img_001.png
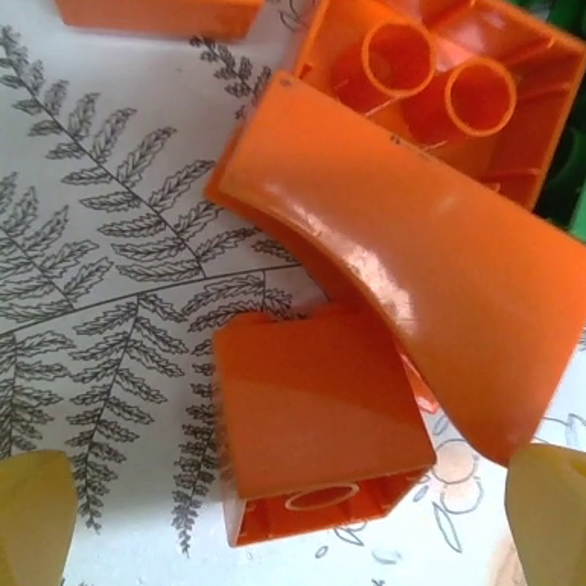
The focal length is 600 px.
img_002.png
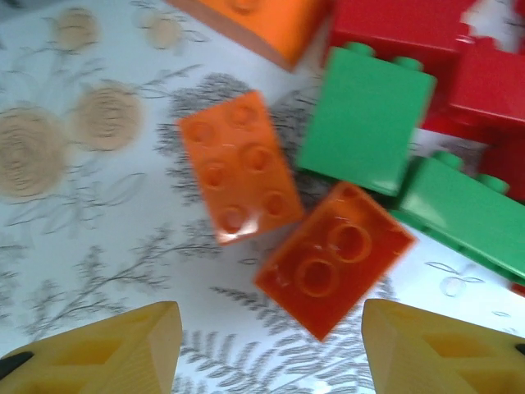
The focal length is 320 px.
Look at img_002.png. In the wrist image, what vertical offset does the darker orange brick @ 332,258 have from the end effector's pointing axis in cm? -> up by 0.5 centimetres
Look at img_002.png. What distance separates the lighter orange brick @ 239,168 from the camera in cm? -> 11.1 centimetres
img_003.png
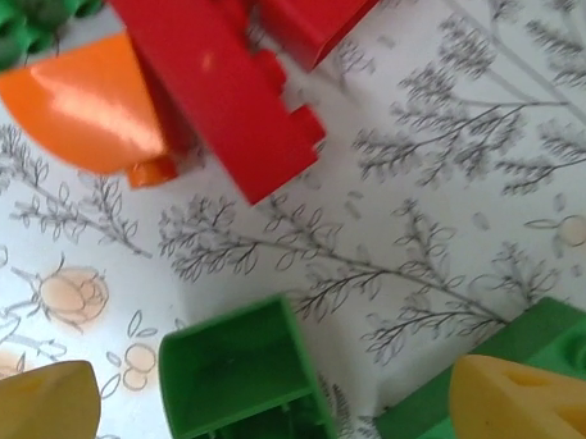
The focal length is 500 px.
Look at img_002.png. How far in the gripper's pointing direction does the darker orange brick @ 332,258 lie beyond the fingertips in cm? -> 2.0 centimetres
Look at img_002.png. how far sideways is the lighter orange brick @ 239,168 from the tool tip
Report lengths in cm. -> left by 1.1 centimetres
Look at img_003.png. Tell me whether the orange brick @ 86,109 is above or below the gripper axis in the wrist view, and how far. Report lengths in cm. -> up by 4.2 centimetres
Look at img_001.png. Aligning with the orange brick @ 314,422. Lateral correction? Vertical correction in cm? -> right by 0.4 centimetres; up by 0.8 centimetres
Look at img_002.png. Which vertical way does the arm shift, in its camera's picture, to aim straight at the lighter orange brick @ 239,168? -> up
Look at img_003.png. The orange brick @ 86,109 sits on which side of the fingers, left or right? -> left
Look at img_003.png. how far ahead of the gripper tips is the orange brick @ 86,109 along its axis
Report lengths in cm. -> 3.8 centimetres
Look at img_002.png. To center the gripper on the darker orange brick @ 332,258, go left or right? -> right
